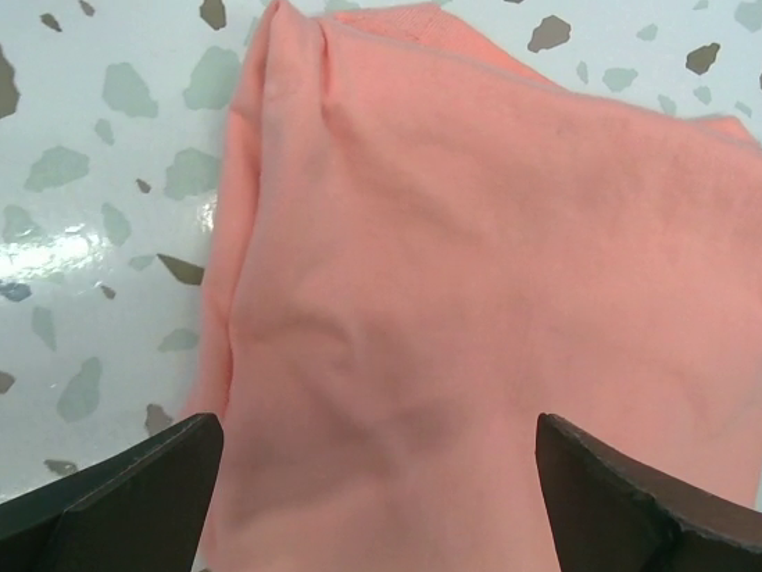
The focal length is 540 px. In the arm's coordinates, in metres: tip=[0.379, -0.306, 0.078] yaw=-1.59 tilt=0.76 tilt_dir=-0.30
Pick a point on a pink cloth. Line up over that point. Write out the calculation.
Pink cloth: at (462, 247)
Going straight down, the gripper lands at: (345, 387)
Error right in the image ~ 0.044 m
Error up in the image ~ 0.051 m
Image right, in the arm's axes = (cos(yaw), sin(yaw)) = (cos(-1.59), sin(-1.59)) = (-0.019, -1.000)
Image up, in the arm's axes = (-sin(yaw), cos(yaw)) = (1.000, -0.019)
Move = error right * image right + error up * image up = 0.044 * (-0.019, -1.000) + 0.051 * (1.000, -0.019) = (0.050, -0.045) m
Goal = tip + move = (0.379, -0.306) + (0.050, -0.045) = (0.429, -0.351) m
Length of the move = sqrt(0.050**2 + (-0.045)**2) = 0.067 m
Lined up before the move (within 0.02 m)? 0.067 >= 0.02, so no
